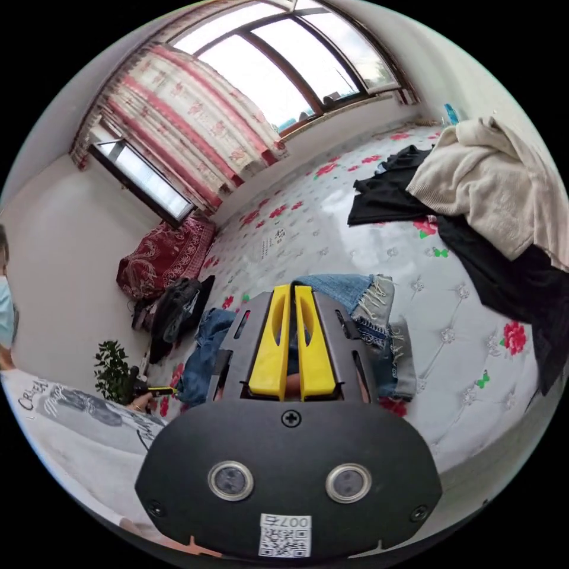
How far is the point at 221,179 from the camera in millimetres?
1402

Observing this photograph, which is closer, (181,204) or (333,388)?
(333,388)

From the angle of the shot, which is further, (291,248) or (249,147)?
(249,147)

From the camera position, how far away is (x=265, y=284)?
715mm

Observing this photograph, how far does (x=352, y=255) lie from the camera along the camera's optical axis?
521 millimetres

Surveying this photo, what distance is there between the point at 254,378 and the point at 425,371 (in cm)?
36.3

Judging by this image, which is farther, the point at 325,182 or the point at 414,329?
the point at 325,182

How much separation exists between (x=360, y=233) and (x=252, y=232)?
2.811 ft

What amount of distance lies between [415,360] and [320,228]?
2.058 feet

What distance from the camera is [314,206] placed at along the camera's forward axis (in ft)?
2.820

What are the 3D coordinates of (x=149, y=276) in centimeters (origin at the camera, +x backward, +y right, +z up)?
(-106.2, -109.2, 11.7)

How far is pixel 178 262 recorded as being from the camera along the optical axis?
134.8 centimetres

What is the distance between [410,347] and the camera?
0.278 metres

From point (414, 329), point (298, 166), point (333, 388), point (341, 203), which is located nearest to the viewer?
point (333, 388)

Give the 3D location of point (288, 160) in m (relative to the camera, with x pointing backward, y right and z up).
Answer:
(-1.346, 0.022, 1.284)

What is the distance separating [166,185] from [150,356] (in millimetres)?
1906

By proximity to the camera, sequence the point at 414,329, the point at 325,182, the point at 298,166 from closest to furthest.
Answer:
the point at 414,329
the point at 325,182
the point at 298,166

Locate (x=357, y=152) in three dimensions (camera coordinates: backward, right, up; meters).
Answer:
(-1.040, 0.606, 1.175)

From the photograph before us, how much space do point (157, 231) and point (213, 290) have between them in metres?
1.024

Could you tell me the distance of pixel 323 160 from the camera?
50.40 inches

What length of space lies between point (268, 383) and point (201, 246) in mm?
1834

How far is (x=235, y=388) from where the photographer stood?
59mm

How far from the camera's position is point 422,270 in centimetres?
34.8
